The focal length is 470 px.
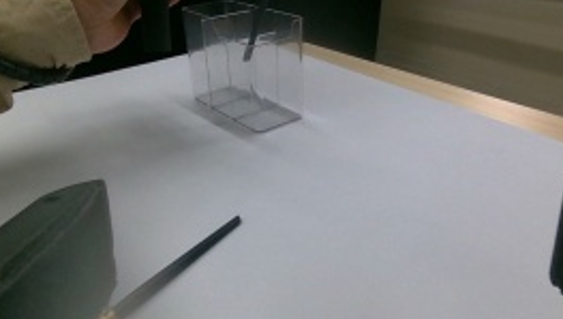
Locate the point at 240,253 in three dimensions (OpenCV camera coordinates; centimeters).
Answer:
(-2.6, 6.0, 29.6)

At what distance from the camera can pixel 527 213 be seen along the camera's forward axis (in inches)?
12.57

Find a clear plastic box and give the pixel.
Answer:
[247, 69]

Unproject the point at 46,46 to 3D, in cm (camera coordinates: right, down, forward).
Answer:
(-17.9, -8.6, 35.6)

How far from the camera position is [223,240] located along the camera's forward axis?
30.8 cm

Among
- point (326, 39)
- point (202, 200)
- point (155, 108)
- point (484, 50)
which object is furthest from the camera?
point (484, 50)

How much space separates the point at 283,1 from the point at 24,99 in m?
0.730

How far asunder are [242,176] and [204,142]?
7.5 centimetres

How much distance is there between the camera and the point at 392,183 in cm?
36.0

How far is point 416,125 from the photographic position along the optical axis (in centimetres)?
44.8

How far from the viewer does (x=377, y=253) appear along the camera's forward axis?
29.0 cm

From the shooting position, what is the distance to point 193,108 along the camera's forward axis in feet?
1.661

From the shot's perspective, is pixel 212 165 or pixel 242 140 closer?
pixel 212 165

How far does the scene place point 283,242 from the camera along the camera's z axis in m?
0.304

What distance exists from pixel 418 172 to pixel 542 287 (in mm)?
137

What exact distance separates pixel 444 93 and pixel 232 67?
267mm

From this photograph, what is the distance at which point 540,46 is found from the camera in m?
1.413

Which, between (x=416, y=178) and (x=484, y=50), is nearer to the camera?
(x=416, y=178)
